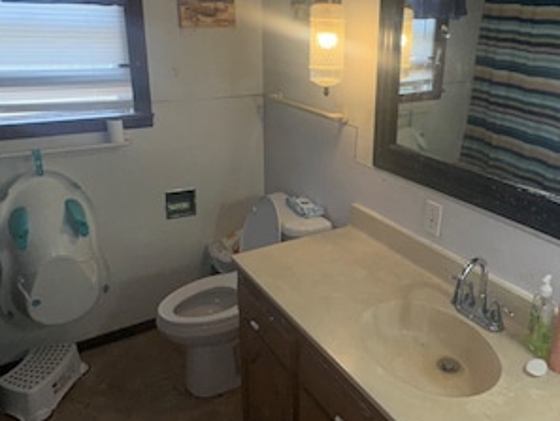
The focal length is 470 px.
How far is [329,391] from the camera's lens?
1281 millimetres

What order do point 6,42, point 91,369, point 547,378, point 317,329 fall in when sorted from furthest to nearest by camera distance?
1. point 91,369
2. point 6,42
3. point 317,329
4. point 547,378

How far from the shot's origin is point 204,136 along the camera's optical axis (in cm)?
242

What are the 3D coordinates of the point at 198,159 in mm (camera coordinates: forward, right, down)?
(2451, -383, -270)

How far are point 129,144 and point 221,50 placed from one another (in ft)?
2.03

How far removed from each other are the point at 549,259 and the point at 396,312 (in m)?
0.46

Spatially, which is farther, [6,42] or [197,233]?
[197,233]

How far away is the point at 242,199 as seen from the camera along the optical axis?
264 cm

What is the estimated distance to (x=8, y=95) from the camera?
2064mm

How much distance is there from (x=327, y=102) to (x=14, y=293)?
1536 millimetres

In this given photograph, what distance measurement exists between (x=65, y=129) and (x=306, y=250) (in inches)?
47.2

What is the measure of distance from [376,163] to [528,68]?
2.13 ft

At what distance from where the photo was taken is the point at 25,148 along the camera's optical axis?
83.8 inches

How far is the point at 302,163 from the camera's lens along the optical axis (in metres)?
2.20

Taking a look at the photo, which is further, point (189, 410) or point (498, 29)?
point (189, 410)

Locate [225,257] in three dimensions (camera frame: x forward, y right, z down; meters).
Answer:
(2.45, -0.25, 0.22)

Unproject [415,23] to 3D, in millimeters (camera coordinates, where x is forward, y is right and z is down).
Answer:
(1416, 442, -602)

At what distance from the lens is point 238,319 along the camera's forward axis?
1.90m

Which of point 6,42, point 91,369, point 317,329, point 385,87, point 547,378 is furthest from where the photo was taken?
point 91,369

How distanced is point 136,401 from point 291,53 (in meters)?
1.68

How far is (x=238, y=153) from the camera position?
8.30 feet

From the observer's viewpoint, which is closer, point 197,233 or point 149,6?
point 149,6

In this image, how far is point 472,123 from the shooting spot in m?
1.32
